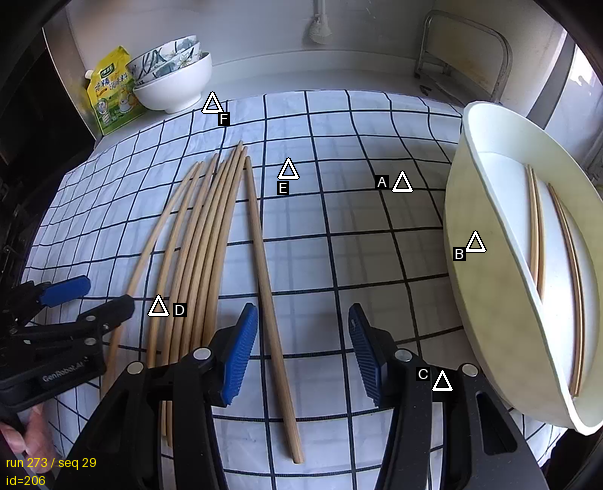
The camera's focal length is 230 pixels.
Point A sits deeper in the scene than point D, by 4 cm.
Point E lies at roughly 19 cm from the camera.
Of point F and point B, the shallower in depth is point B.
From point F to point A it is 30 cm.
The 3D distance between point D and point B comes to 19 cm.
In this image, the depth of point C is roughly 7 cm.
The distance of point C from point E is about 19 cm.
